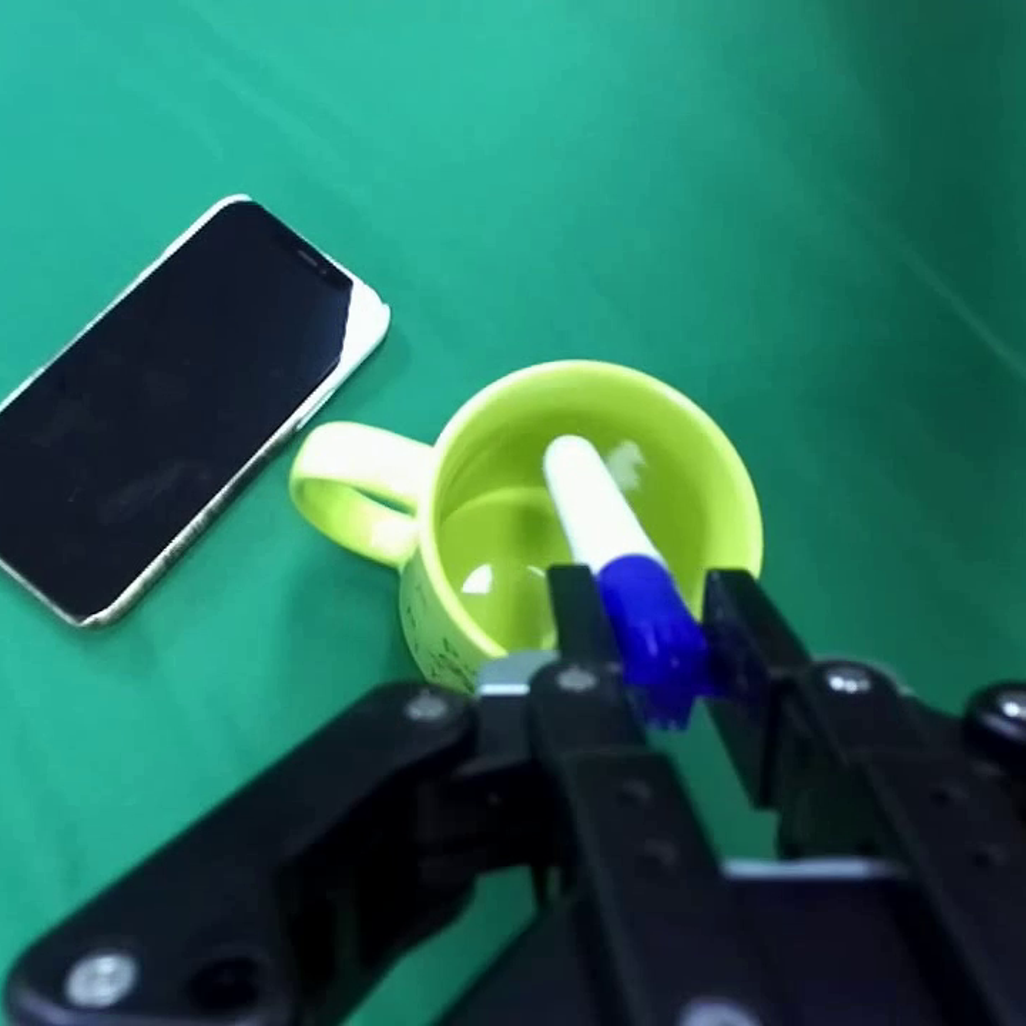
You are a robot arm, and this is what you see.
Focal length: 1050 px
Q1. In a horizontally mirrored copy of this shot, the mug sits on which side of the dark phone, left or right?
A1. Left

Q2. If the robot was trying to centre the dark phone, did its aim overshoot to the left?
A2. No

